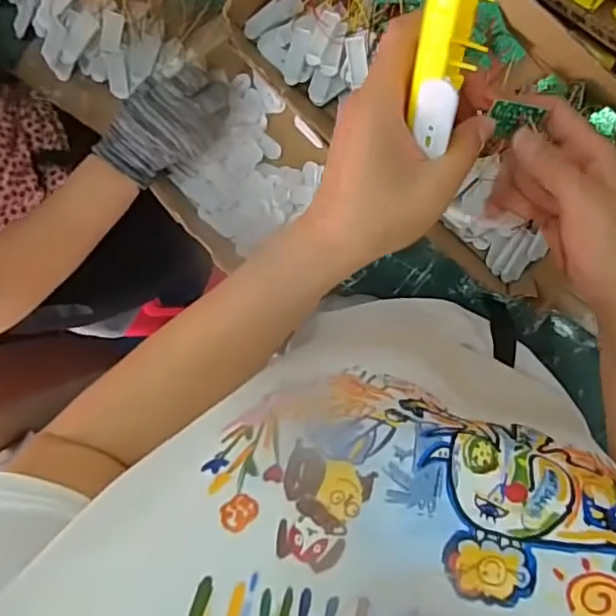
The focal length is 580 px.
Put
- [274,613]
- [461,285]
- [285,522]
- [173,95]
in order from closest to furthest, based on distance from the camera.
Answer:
[274,613] < [285,522] < [173,95] < [461,285]

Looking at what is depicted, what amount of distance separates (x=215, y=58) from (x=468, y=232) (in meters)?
0.330

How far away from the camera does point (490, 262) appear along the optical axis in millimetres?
599

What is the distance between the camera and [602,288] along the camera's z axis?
315mm

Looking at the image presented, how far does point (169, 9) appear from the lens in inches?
25.14

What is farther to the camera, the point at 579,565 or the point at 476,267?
the point at 476,267

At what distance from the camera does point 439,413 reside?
30.2cm

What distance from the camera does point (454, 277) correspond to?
64.0 centimetres

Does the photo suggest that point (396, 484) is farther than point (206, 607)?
Yes

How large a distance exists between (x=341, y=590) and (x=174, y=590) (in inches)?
2.13

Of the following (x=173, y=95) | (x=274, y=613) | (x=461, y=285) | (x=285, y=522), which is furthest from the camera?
(x=461, y=285)

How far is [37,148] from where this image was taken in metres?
0.730

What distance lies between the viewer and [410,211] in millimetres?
299

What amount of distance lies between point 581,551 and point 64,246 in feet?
1.796

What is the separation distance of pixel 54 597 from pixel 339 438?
0.347 feet

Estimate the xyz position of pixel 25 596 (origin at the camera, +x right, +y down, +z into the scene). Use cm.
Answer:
(-8.3, 8.5, 20.3)

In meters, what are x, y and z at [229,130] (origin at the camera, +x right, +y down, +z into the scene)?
(-0.083, -0.199, 0.642)

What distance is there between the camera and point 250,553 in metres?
0.212

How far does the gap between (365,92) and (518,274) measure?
14.72 inches

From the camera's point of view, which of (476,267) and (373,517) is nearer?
(373,517)

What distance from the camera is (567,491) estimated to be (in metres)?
0.249

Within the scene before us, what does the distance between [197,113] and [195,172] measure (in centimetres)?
8.9

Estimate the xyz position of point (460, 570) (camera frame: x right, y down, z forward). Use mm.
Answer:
(59, 96, 227)
